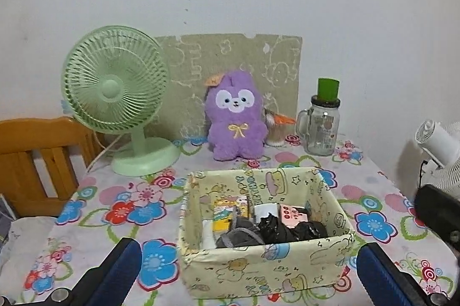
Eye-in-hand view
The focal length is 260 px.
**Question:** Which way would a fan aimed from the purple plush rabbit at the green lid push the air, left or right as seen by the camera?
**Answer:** Right

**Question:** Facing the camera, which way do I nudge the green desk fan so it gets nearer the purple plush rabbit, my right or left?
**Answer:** Left

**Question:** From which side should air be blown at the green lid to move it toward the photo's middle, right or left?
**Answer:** Right

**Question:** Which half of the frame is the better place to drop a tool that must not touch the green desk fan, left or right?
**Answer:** Right

